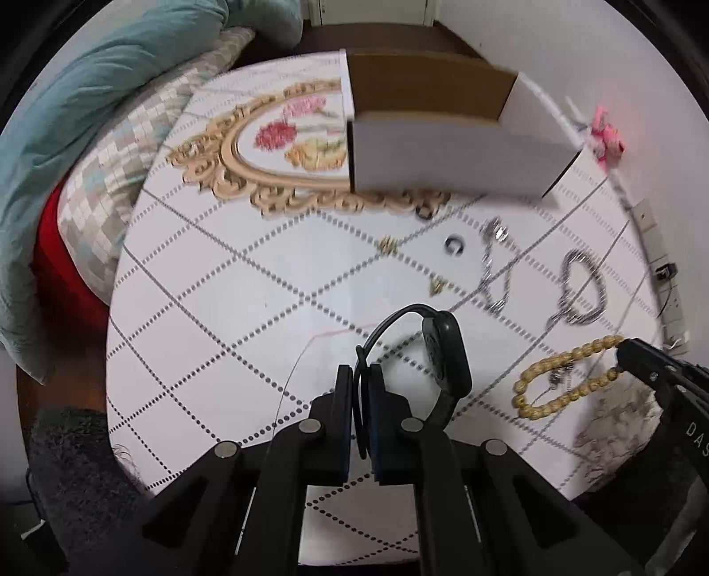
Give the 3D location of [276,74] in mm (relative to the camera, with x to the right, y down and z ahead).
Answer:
(-109, -306, 259)

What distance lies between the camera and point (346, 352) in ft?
0.54

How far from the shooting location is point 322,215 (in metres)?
0.19

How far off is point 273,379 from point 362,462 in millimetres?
75

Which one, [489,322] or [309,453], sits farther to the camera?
[489,322]

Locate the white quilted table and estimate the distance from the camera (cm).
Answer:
(222,288), 17.5 cm

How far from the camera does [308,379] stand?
0.522 feet

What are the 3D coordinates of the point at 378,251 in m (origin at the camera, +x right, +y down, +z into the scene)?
(0.015, -0.033, 0.182)

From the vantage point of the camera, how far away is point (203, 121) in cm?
23.5

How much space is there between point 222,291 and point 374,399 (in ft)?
0.44

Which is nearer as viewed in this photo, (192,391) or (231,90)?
(192,391)

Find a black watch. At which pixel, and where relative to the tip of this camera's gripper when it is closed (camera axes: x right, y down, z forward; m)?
[443,355], offset (0.040, -0.010, -0.013)

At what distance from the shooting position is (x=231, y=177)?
20.4 centimetres

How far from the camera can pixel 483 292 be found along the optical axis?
0.17 m

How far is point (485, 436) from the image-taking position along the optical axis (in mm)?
147

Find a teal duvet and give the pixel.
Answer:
(111,89)

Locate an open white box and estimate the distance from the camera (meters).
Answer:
[443,146], 0.149 meters

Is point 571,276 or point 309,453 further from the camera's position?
point 571,276

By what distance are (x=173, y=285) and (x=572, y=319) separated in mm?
317

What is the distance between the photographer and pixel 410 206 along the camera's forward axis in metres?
0.19

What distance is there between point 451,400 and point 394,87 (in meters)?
0.26

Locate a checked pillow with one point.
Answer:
[133, 155]
